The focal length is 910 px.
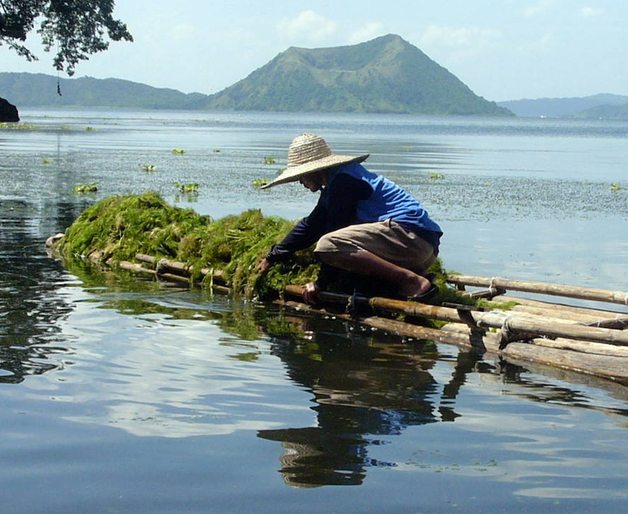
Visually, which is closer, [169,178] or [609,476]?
[609,476]

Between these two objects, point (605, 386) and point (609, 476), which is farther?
point (605, 386)

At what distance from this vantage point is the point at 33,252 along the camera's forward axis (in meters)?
11.9

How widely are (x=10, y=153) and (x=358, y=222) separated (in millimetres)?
27052

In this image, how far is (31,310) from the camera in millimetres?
8013

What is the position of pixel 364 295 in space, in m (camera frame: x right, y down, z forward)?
(0.43, 0.33, 7.83)

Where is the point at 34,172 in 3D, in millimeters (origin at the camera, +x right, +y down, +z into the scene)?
(-7688, -2312, 24990)

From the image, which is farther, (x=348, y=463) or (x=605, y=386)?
(x=605, y=386)

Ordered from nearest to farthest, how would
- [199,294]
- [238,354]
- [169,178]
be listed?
1. [238,354]
2. [199,294]
3. [169,178]

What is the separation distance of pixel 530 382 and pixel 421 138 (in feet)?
201

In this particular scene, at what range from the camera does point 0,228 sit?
1410 cm

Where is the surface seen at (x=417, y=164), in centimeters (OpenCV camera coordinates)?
(367, -328, 3222)

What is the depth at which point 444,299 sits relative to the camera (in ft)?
25.4

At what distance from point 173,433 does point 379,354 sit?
2.41 meters

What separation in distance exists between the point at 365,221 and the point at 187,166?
22.3m

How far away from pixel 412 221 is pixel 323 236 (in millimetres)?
739

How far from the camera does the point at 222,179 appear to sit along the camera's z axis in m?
24.4

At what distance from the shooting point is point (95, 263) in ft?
37.1

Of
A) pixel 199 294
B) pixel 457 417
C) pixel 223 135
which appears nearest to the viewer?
pixel 457 417

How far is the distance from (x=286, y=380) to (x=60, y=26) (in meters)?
47.7

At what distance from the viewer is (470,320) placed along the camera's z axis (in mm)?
6775

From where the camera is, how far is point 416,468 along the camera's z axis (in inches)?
171

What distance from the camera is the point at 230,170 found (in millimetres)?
27683
